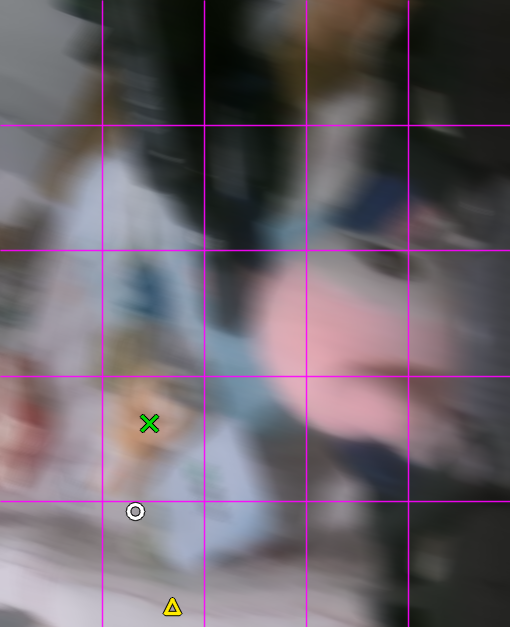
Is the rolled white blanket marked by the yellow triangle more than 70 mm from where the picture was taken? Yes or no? yes
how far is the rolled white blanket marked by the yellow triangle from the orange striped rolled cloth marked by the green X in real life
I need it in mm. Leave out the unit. 136
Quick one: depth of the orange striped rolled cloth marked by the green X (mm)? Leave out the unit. 287
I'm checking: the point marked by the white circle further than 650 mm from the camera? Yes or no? no
